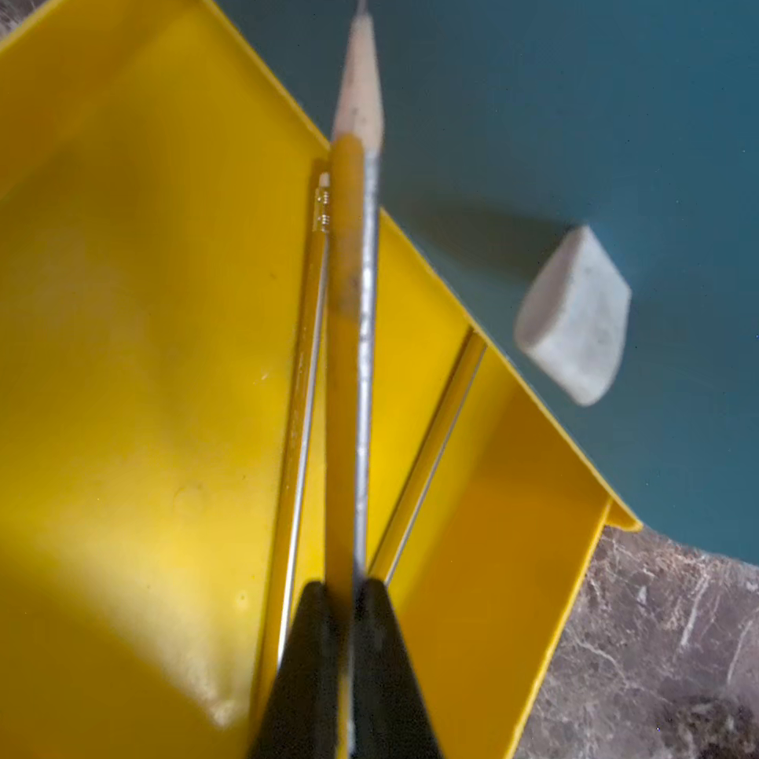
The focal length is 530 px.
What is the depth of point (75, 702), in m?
0.14
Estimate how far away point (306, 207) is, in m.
0.18
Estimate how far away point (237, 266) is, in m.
0.17
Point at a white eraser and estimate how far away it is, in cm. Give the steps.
Pixel: (573, 312)
Opposite edges: (538, 273), (622, 353)
Size in the image = sqrt((622 - 538)^2 + (353 - 273)^2) = 116 px
Real size: about 1.7 cm
Depth = focal length * real size / size in the image = 530 * 1.7 / 116 = 7.8 cm
